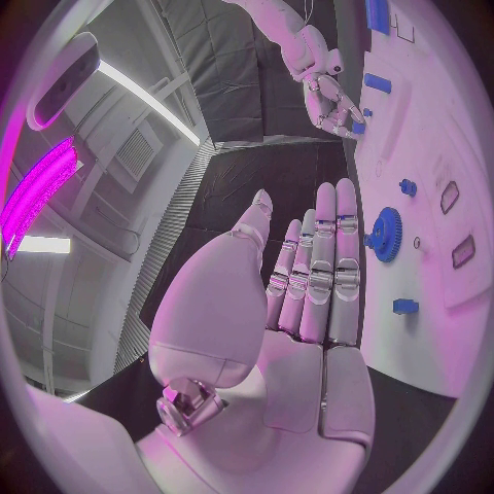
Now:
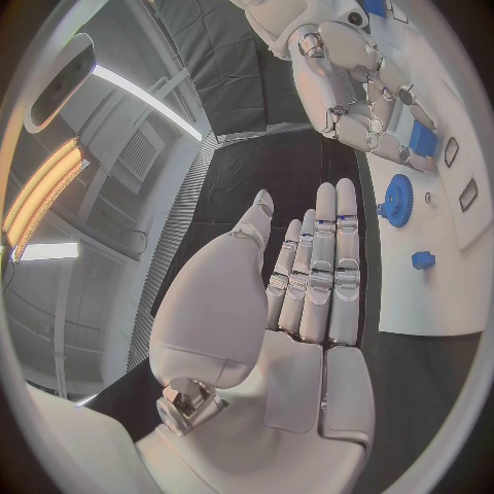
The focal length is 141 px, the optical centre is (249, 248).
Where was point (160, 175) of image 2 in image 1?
[155, 176]
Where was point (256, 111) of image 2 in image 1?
[254, 121]
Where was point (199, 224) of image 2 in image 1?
[191, 230]
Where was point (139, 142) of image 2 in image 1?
[137, 141]
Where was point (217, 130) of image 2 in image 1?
[215, 136]
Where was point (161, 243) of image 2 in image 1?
[153, 245]
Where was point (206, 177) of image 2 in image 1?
[201, 183]
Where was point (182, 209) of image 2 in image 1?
[176, 213]
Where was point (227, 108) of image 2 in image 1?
[226, 116]
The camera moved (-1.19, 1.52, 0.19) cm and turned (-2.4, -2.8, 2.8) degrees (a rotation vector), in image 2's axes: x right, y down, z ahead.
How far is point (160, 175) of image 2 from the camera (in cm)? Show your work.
In image 1: (155, 176)
Lens distortion: too large to triangulate
Depth ≈ 190.4 cm
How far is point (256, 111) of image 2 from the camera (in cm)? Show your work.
In image 1: (254, 121)
Lens distortion: too large to triangulate
Depth ≈ 91.2 cm
